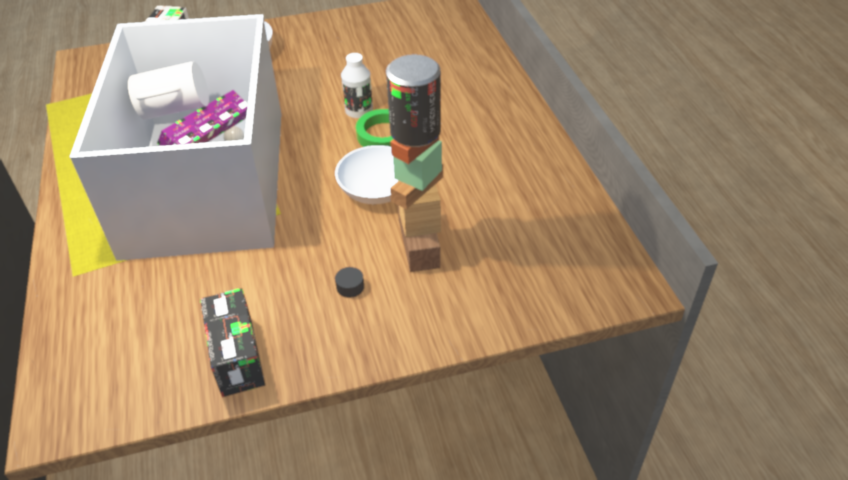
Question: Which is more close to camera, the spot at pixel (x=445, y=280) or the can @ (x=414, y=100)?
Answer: The can @ (x=414, y=100).

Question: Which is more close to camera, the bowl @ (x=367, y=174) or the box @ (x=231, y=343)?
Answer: The box.

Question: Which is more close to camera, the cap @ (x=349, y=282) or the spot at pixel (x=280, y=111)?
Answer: The cap @ (x=349, y=282).

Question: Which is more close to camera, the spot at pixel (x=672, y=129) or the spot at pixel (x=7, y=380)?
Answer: The spot at pixel (x=7, y=380).

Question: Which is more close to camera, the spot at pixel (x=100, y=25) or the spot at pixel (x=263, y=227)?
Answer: The spot at pixel (x=263, y=227).

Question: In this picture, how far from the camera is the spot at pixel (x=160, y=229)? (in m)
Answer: 1.22 meters.

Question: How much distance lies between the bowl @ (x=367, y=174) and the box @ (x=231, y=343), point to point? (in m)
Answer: 0.47 meters.

